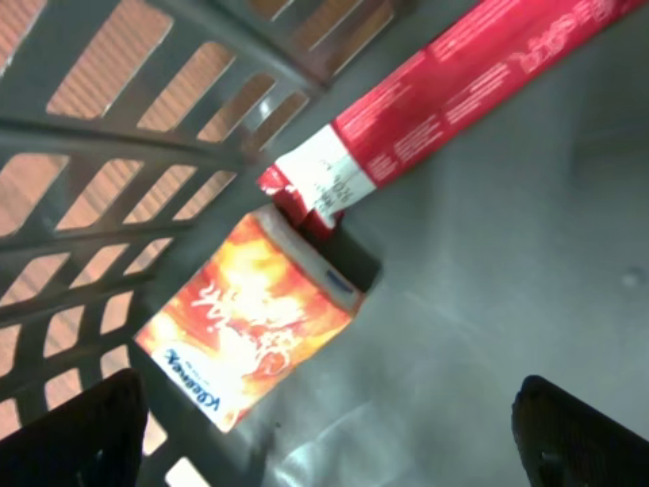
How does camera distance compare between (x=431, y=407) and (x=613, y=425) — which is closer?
(x=613, y=425)

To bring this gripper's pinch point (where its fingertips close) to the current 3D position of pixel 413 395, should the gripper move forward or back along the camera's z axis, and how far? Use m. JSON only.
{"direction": "forward", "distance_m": 0.066}

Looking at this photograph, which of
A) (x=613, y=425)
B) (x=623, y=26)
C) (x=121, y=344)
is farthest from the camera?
(x=121, y=344)

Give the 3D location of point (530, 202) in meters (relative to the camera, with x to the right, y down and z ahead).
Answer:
(0.068, -0.014, 0.143)

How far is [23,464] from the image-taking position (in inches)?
2.39

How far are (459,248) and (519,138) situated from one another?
1.60 inches

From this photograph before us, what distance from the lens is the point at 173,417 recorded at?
19.9cm

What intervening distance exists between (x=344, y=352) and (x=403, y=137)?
3.23 inches

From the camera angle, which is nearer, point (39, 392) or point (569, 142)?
point (569, 142)

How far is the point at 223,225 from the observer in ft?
0.57

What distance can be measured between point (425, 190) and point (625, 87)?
0.07m

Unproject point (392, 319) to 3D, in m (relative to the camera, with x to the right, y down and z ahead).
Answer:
(0.025, 0.028, 0.159)

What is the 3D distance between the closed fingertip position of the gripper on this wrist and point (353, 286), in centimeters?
6.9

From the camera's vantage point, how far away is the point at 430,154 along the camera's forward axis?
15.1cm

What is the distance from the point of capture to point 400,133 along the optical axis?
0.494ft

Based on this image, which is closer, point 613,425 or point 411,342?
point 613,425

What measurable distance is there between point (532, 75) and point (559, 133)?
20 mm

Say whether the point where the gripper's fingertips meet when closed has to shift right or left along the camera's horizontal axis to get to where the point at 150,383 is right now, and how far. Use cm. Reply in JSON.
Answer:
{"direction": "left", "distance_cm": 7.9}

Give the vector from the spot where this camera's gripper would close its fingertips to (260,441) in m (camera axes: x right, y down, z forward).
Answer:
(-0.028, 0.051, 0.093)

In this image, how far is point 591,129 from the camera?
5.35 inches

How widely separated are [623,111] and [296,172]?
0.352ft

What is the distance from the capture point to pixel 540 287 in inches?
5.71

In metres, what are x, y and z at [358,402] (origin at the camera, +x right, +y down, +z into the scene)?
(0.013, 0.061, 0.168)

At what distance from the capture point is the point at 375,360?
163mm

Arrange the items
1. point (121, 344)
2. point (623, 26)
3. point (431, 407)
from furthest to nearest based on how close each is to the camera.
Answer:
point (121, 344) → point (431, 407) → point (623, 26)

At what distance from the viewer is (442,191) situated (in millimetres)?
150

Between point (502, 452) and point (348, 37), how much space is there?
0.16 meters
